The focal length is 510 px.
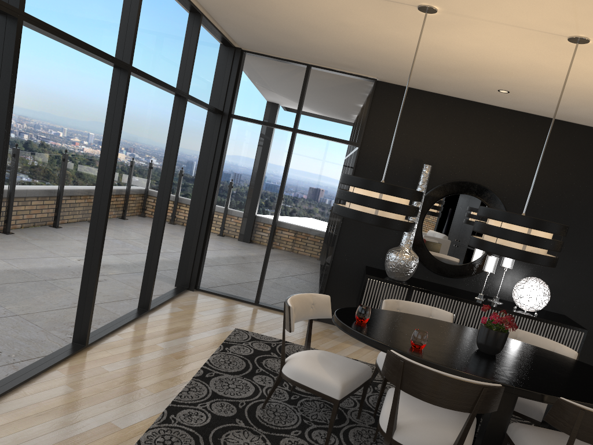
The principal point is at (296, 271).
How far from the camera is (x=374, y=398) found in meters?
4.11

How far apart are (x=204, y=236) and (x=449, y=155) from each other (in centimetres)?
285

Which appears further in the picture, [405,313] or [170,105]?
[170,105]

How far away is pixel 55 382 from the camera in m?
3.25

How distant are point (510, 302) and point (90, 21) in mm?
4747

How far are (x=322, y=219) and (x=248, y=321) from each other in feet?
4.70

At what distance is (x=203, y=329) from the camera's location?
4809 mm

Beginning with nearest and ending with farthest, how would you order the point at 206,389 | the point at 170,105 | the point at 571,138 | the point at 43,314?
the point at 43,314, the point at 206,389, the point at 170,105, the point at 571,138

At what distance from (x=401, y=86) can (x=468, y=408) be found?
3.86 m

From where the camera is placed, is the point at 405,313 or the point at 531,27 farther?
the point at 405,313

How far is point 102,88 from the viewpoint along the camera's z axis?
3.26 metres

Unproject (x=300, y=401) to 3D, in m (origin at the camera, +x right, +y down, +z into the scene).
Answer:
(0.03, 0.95, 3.76)

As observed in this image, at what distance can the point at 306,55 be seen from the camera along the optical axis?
508 cm

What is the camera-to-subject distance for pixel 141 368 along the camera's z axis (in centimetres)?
372

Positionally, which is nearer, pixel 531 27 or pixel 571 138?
pixel 531 27

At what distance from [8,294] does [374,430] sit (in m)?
2.48

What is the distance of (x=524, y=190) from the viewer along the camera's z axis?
215 inches

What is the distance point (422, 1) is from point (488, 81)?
175cm

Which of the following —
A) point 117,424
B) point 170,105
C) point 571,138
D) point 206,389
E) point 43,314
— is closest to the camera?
point 117,424

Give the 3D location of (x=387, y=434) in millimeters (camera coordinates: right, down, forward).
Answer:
(513, 914, 2874)

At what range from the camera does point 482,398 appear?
2637 millimetres

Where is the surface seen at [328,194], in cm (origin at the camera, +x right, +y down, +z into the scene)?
(35, -85, 571)

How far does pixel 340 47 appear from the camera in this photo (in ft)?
14.7
